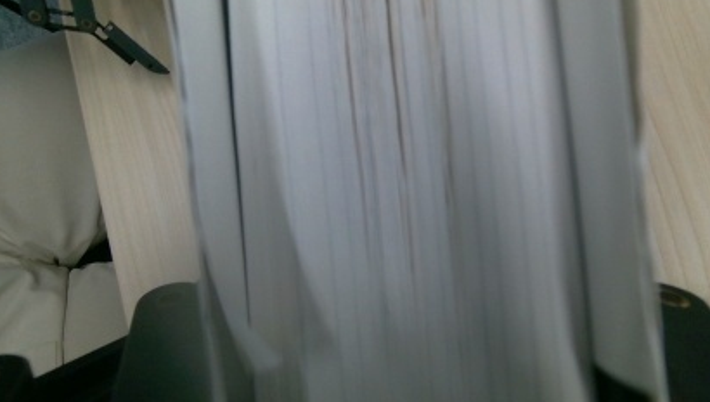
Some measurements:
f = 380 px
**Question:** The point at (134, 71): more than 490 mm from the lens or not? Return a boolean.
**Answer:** False

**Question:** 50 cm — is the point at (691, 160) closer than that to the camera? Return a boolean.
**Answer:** True

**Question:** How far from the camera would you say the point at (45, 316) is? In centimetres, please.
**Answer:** 32.3

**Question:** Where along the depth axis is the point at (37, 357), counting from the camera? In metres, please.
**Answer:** 0.308

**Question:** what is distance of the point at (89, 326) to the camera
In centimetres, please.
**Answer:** 32.9

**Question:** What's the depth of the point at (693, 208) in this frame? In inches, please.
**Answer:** 9.5

